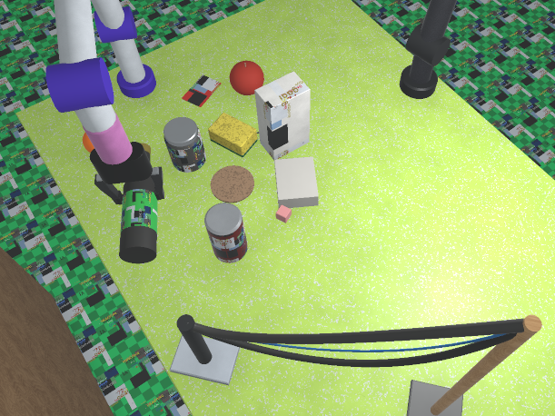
the jar at (184, 144) distance from viewpoint: 1.076 metres.
the box at (283, 114) distance from viewpoint: 1.059 metres.
the point at (103, 132) distance from viewpoint: 0.801 metres.
the sponge at (232, 134) distance from viewpoint: 1.155 metres.
